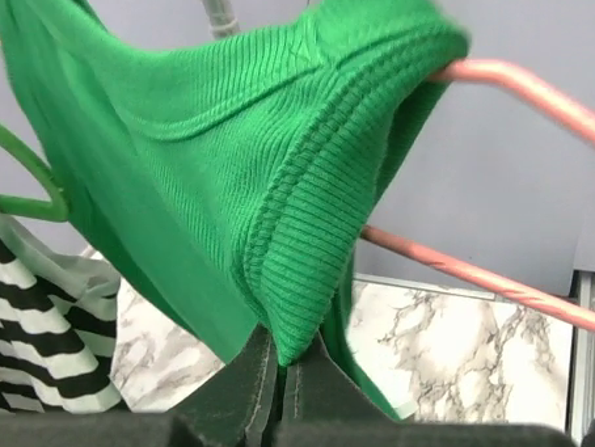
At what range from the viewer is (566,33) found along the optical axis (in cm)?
44.7

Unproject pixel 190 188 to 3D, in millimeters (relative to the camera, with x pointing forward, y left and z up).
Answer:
(136, 28, 9)

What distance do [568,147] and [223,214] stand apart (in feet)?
1.609

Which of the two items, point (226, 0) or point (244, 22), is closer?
point (226, 0)

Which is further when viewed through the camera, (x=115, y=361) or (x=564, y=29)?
(x=115, y=361)

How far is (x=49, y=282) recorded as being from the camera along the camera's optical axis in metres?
0.329

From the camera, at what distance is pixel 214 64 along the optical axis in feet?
0.396

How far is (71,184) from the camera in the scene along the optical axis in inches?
9.81

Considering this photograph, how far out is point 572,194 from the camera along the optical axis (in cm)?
53.9

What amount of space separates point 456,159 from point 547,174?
0.314ft

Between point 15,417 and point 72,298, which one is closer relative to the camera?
point 15,417

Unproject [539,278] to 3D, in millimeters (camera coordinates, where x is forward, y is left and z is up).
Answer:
(621, -300, -68)

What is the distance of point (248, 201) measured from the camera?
114 millimetres

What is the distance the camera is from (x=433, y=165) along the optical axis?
0.592 m

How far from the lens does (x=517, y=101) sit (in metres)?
0.507
